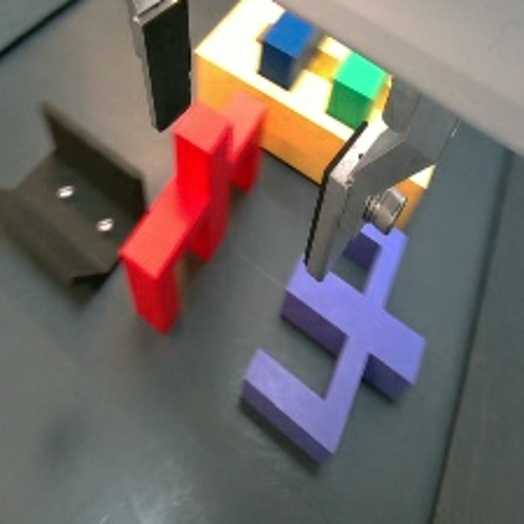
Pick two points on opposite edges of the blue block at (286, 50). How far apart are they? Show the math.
Actual span ~ 4.0 cm
Edge pixels: (264, 38), (305, 60)
Apparent span = sqrt((305 - 264)**2 + (60 - 38)**2) = 47 px
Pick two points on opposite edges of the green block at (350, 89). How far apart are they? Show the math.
Actual span ~ 3.7 cm
Edge pixels: (333, 80), (374, 101)
Apparent span = sqrt((374 - 333)**2 + (101 - 80)**2) = 46 px
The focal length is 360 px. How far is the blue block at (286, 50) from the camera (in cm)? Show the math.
Depth = focal length * actual span / apparent span = 360 * 4.0 / 47 = 30.6 cm
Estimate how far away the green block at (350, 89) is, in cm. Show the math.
Depth = focal length * actual span / apparent span = 360 * 3.7 / 46 = 29.0 cm
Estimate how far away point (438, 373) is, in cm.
28.5
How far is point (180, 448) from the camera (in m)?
0.256
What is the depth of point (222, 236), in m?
0.330
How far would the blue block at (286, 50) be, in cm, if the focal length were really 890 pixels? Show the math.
Depth = focal length * actual span / apparent span = 890 * 4.0 / 47 = 75.7 cm
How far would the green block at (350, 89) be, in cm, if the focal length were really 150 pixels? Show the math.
Depth = focal length * actual span / apparent span = 150 * 3.7 / 46 = 12.1 cm
